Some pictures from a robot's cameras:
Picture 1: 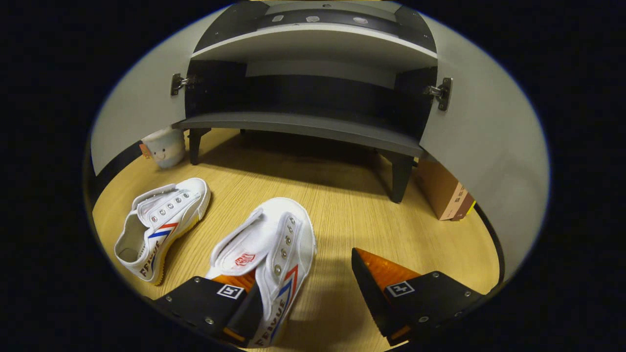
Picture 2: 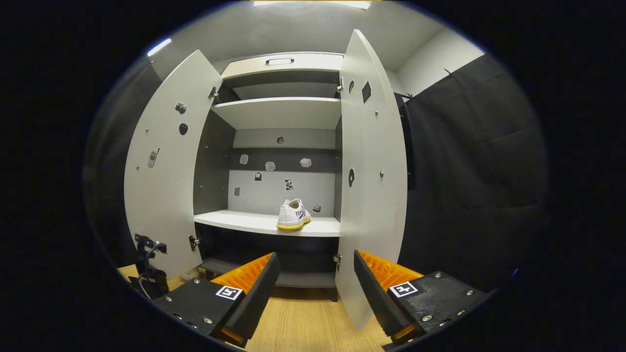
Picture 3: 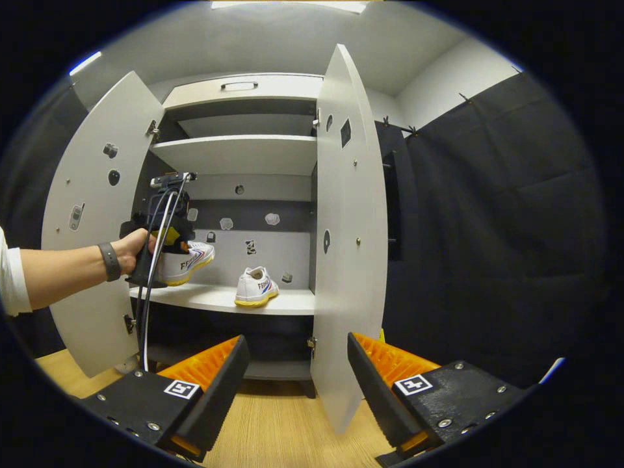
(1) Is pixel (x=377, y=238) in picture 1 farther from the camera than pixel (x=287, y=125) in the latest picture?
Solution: No.
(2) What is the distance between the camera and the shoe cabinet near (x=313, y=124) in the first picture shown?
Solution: Approximately 22.7 centimetres.
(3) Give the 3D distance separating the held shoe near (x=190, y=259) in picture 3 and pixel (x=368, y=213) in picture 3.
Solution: Approximately 37.0 centimetres.
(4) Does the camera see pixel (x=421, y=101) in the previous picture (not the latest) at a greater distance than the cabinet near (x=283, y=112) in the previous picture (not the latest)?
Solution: Yes.
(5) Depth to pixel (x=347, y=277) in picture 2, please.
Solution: Approximately 27.7 centimetres.
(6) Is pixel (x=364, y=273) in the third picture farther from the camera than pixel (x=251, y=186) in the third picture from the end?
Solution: No.
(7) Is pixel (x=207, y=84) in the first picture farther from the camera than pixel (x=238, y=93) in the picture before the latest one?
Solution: No.
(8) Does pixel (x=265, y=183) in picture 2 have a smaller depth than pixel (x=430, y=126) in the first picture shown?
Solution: No.
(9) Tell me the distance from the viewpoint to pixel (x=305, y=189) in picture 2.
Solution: Approximately 68.3 centimetres.
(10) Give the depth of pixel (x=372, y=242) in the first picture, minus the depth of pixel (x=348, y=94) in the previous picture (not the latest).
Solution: -16.8 centimetres.
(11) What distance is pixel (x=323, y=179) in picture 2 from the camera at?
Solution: Approximately 69.0 centimetres.
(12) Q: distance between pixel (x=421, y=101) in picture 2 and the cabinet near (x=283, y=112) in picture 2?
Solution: Approximately 103.2 centimetres.
